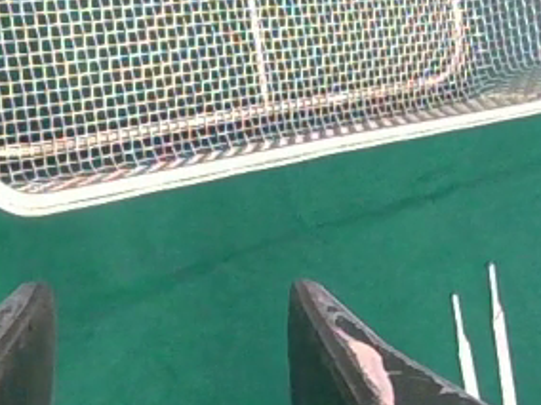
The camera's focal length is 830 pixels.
**Question:** How far into the scene is point 420,46, counting from the camera? Measure in centimetres. Digits only.
**Answer:** 46.1

**Question:** Find the depth of point 477,185. Measure in centimetres. Digits only.
**Answer:** 49.5

**Question:** Please report the distance between the lens and point 75,147. Measure in centimetres. Digits only.
**Answer:** 32.4

**Question:** camera to point 408,179 distance pls
Measure in centimetres. Digits only.
**Answer:** 45.6

**Question:** Distance of point 140,402 from the lens? Measure in centimetres. Digits only.
**Answer:** 34.2

**Question:** Depth estimate for point 223,115, please. Measure in centimetres. Digits only.
**Answer:** 37.4

**Question:** How much distance separates the camera from point 84,162? Measure in centimetres. Digits only.
**Answer:** 32.7

